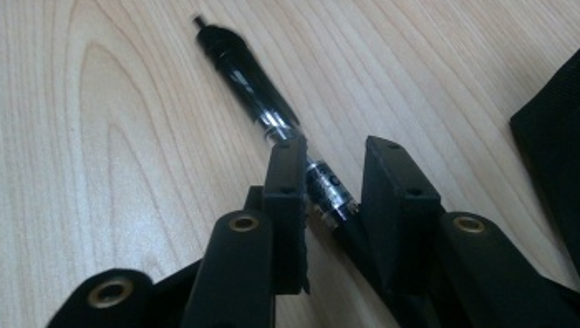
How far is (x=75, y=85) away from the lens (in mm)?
133

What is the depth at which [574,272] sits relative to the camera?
110 mm

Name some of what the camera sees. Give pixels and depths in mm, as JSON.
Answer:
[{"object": "black pen", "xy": [247, 86], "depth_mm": 116}]

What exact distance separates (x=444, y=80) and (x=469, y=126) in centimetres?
2.1

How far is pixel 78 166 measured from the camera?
12.0 centimetres

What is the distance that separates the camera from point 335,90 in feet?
0.441

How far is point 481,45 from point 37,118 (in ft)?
0.564

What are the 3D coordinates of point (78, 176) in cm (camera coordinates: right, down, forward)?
(-6.9, 0.4, 11.9)

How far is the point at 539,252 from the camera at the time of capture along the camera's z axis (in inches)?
4.42

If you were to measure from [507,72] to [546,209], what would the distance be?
5.7 centimetres

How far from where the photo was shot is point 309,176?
0.096m

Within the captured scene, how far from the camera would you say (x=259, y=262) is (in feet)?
0.204

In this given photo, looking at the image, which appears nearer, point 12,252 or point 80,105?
point 12,252

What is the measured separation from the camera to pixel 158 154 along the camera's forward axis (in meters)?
0.122

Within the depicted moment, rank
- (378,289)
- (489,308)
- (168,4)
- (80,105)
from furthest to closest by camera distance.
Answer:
(168,4)
(80,105)
(378,289)
(489,308)

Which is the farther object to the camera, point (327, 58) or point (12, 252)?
point (327, 58)

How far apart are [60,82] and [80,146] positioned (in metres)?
0.030

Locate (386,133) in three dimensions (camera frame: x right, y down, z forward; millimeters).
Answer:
(35, -11, 128)
